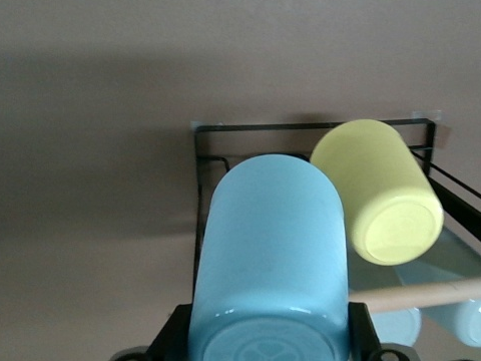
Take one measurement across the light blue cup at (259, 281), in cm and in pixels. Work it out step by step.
Actual size ≈ 5.4 cm
Opposite edges: (197, 281), (347, 281)
Size in pixels = 347 - 197 = 150 px
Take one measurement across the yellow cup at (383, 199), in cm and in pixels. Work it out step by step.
Actual size ≈ 10.9 cm
Opposite edges: (346, 124), (413, 259)
Size in pixels = sqrt((413 - 346)^2 + (259 - 124)^2) = 151 px
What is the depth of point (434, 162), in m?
0.409
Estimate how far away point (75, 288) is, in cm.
37.2
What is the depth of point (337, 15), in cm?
33.1
